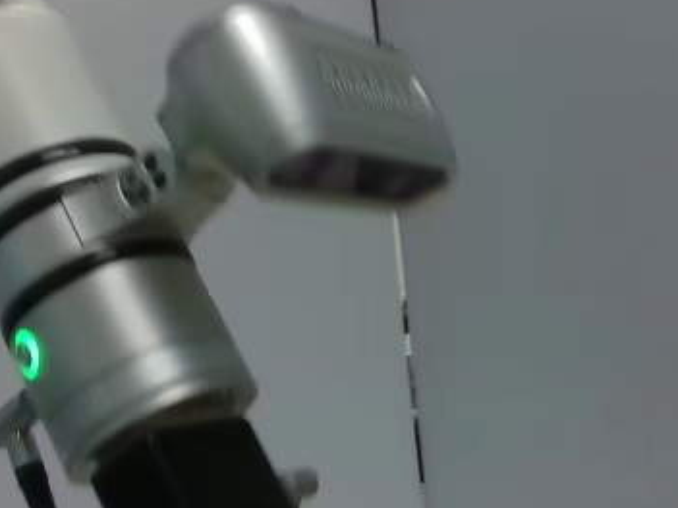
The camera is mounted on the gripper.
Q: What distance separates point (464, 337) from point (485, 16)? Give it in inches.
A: About 9.8 in.
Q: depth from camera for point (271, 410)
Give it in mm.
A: Somewhere near 943 mm.
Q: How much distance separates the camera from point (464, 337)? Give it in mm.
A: About 928 mm.
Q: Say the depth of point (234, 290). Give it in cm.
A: 94.1 cm from the camera.
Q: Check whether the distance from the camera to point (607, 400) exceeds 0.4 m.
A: yes
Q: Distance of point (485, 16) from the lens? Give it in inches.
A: Looks like 35.1 in.
